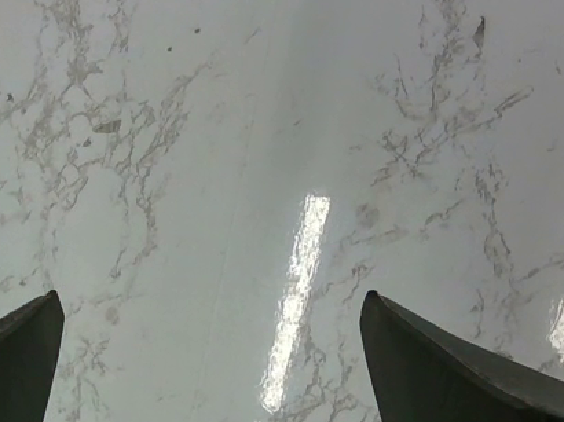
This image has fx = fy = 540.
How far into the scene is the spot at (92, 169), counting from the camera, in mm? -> 378 millimetres.
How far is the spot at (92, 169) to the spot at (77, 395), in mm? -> 170 millimetres.
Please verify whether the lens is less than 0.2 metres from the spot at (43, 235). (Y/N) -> N.
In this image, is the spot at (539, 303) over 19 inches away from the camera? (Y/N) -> N.
